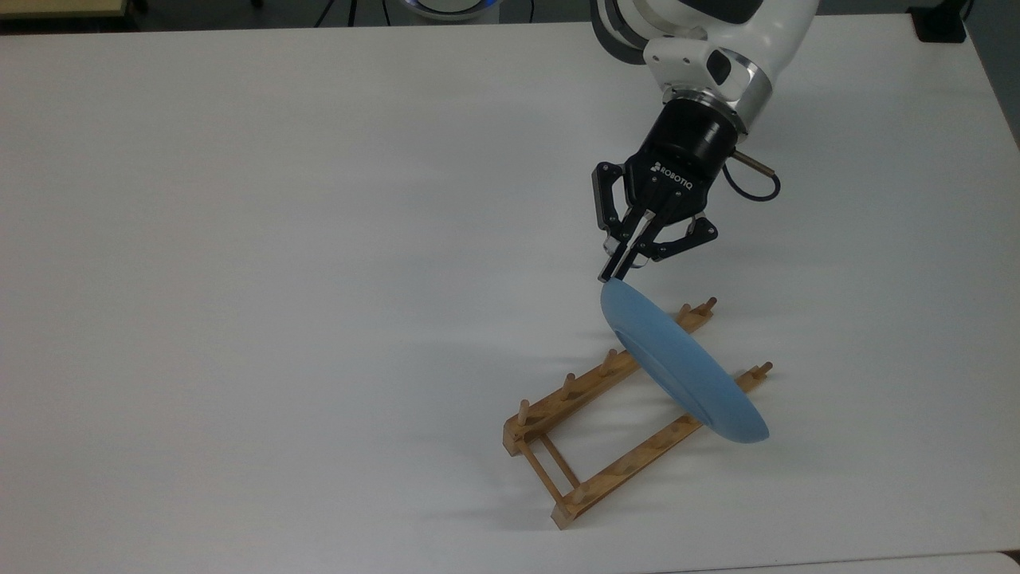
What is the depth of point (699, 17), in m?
0.643
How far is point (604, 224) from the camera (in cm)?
65.5
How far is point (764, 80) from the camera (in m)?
0.646
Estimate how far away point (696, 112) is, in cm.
63.7
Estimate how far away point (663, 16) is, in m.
0.654
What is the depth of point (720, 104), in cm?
63.9
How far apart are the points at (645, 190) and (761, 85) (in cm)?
14.2
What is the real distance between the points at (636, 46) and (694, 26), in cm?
8.1
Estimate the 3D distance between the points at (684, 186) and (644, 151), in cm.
4.9
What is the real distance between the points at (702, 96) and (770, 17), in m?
0.095
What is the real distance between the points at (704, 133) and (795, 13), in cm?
14.6
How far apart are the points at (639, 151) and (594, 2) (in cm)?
19.9
